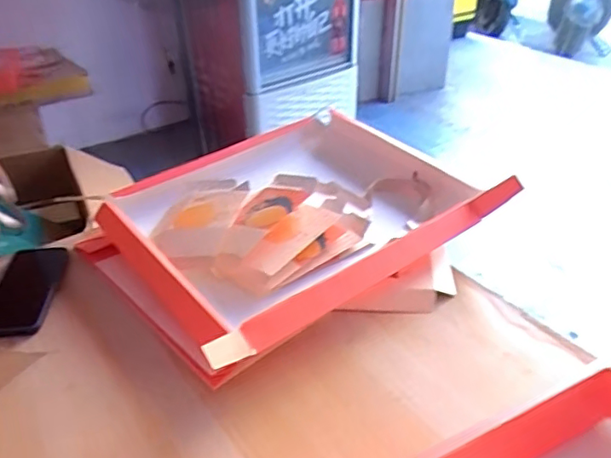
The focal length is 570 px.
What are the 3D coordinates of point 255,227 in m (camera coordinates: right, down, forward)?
(-0.064, -0.002, 0.716)

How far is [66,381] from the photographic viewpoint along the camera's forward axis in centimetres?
59.9

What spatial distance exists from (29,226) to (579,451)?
1.475 metres

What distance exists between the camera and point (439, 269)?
2.386 ft

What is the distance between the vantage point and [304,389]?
1.905 ft

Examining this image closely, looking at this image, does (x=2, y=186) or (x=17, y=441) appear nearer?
(x=17, y=441)

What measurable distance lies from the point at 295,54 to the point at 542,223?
131.7 cm

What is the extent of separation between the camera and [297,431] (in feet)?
1.771

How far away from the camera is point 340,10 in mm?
2604

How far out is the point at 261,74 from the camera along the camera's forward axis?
8.448ft

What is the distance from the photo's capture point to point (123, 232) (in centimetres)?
75.3

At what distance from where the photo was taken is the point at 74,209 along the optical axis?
64.10 inches

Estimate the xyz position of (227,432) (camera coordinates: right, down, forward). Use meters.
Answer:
(-0.074, 0.195, 0.543)

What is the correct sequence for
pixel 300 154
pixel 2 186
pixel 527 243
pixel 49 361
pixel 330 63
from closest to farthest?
pixel 49 361
pixel 300 154
pixel 2 186
pixel 527 243
pixel 330 63

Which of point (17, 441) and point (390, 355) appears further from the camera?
point (390, 355)

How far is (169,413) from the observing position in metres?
0.571

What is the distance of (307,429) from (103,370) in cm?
23.6

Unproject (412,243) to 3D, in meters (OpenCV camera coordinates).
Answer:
(0.135, 0.018, 0.721)

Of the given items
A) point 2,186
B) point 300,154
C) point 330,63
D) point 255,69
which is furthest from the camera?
point 330,63

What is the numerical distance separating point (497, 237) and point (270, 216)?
150.5 cm

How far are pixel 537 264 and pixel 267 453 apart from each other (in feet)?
5.752

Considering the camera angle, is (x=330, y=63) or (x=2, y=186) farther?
(x=330, y=63)

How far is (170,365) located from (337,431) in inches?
7.63
